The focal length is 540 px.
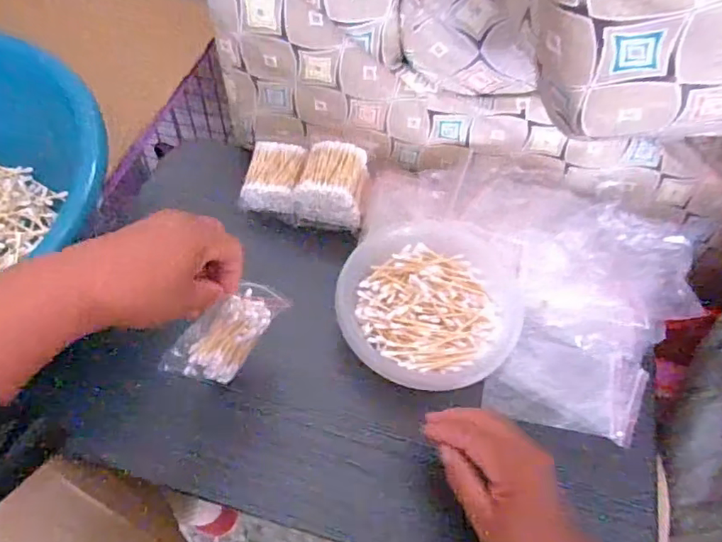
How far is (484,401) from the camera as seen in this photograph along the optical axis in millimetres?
517

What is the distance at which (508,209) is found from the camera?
1.824 ft

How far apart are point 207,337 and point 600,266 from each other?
38.0cm

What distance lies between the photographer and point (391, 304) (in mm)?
510

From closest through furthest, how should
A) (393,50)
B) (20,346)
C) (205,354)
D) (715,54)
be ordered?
(20,346)
(715,54)
(205,354)
(393,50)

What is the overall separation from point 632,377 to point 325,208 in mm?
346

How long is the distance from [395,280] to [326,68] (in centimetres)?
22.5

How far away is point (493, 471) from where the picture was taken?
0.47 meters

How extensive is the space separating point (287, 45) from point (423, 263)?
0.837ft

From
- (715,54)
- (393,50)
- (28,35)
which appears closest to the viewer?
(715,54)

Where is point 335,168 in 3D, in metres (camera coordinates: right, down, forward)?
(-0.026, -0.106, 0.560)

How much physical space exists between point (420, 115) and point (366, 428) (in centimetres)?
33.1

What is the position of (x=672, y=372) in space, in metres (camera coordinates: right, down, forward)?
(0.398, 0.130, 0.688)

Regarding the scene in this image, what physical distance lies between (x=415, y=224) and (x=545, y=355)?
183 mm

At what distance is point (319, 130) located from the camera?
62.2cm

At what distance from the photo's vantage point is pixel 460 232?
0.55 metres

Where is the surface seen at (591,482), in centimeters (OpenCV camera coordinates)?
(20.6, 18.8, 48.1)

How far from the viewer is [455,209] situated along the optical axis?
564mm

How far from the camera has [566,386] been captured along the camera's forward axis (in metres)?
0.52

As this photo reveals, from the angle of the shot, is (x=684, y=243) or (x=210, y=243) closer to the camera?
(x=210, y=243)

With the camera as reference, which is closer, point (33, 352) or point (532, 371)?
point (33, 352)

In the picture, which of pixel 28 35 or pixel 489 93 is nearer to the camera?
pixel 489 93

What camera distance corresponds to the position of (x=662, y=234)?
0.57m
